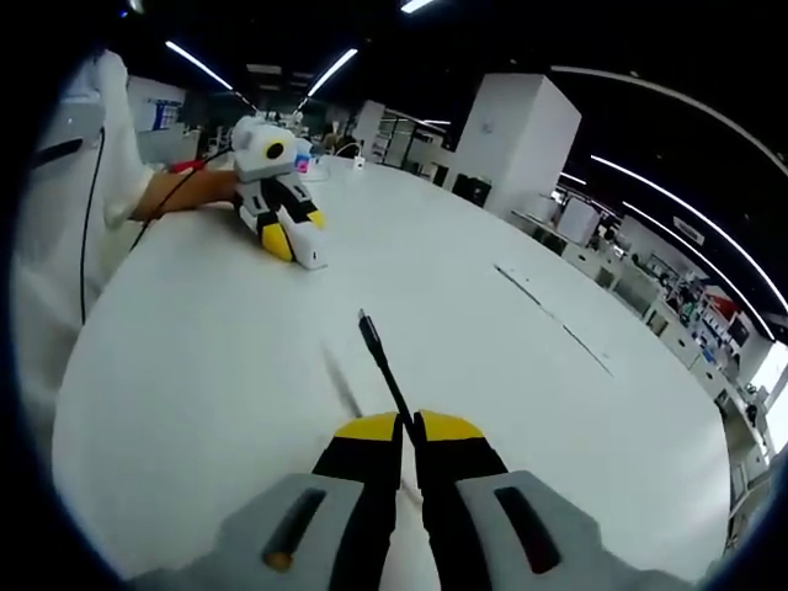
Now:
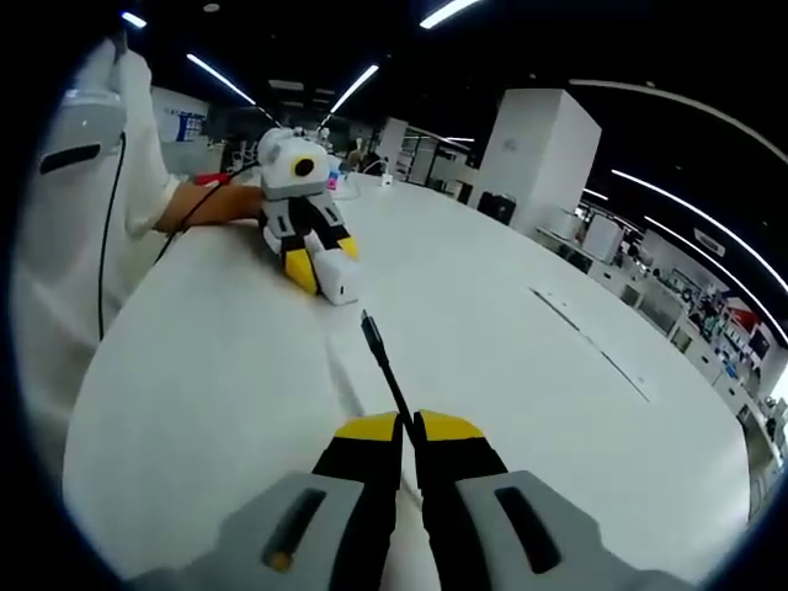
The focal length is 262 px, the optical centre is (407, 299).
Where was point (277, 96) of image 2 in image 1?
[254, 80]
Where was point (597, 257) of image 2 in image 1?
[572, 240]
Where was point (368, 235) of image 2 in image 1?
[338, 215]
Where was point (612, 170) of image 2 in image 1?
[591, 156]
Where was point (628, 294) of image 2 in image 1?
[603, 277]
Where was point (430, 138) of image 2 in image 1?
[407, 121]
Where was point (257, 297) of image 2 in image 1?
[231, 273]
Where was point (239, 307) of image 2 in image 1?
[215, 282]
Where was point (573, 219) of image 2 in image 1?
[549, 202]
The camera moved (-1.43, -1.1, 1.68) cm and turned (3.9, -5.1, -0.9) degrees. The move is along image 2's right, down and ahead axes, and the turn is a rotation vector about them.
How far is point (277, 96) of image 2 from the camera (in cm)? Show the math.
Same point in image 1: (254, 80)
Lens distortion: too large to triangulate
Depth by eye ≈ 406.8 cm
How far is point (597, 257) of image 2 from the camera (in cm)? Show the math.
Same point in image 1: (572, 240)
Lens distortion: too large to triangulate
Depth by eye ≈ 190.9 cm
